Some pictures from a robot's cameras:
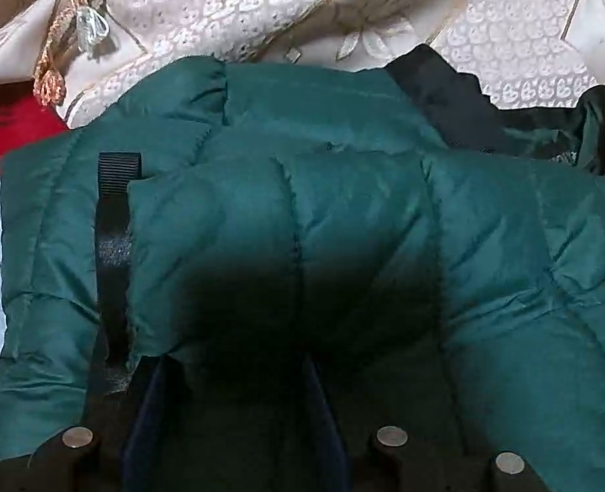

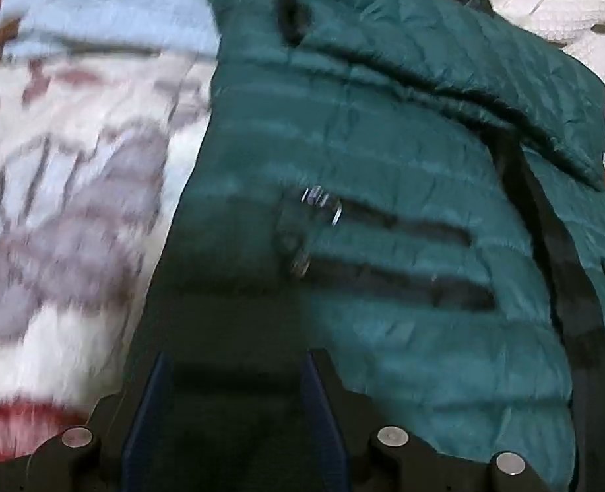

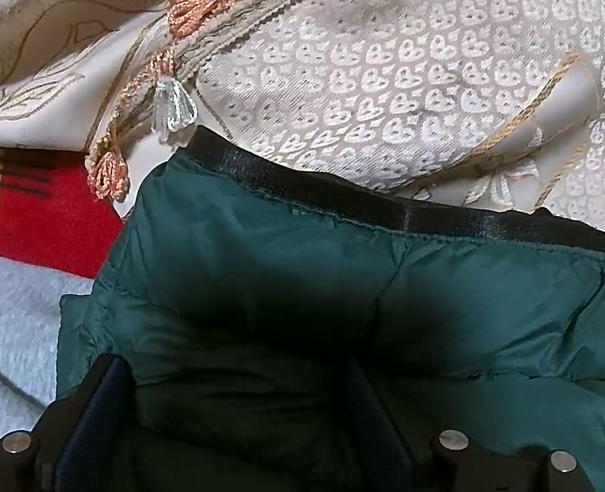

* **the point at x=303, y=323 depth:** 4.2 inches.
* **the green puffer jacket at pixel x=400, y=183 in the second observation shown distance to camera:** 8.8 inches.
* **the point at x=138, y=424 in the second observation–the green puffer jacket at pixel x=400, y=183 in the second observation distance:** 7.3 inches.
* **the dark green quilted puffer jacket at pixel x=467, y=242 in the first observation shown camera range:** 4.6 inches.
